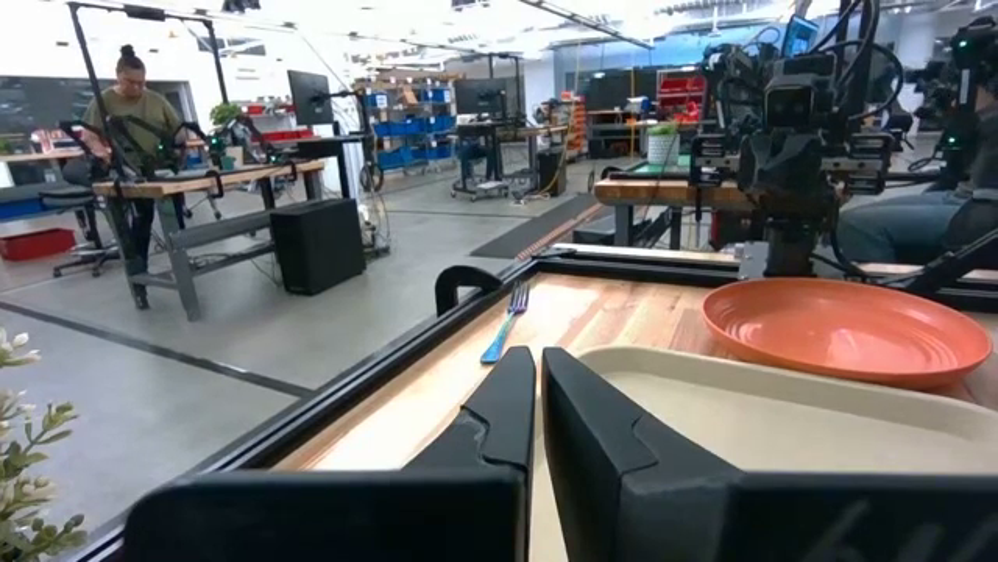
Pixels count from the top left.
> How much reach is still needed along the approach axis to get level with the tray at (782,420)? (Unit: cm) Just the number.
25.0
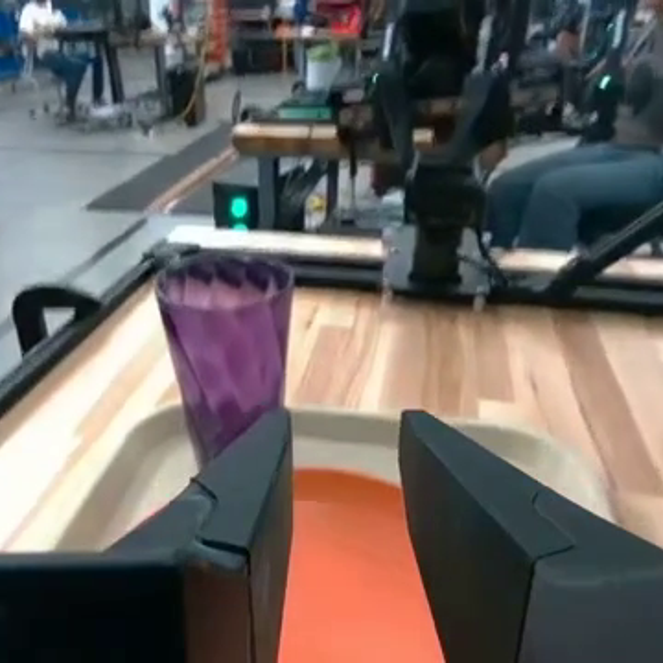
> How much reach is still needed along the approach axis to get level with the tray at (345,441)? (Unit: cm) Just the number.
32.7
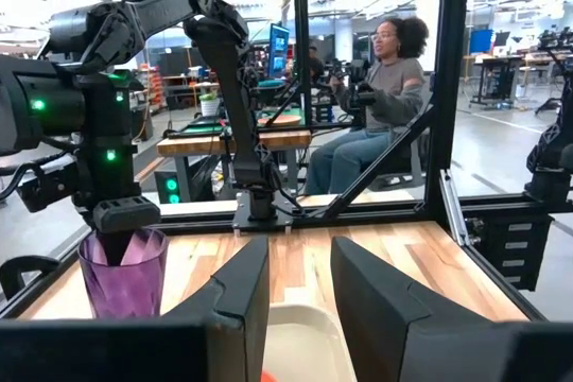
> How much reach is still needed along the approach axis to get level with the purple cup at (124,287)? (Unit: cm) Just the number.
20.0
